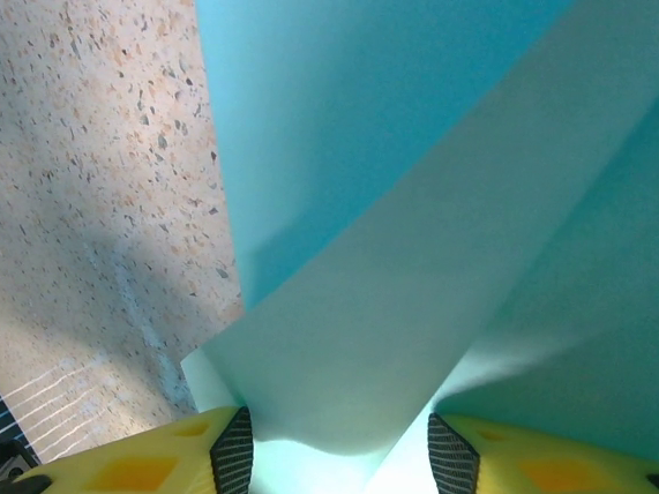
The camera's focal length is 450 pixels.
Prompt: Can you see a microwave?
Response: no

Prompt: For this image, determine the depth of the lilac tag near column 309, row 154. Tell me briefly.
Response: I can't see the lilac tag here.

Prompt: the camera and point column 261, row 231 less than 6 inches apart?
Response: yes

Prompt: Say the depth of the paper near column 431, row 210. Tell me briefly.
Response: 2.7 inches.

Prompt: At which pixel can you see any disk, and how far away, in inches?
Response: The camera can't see the disk from here.

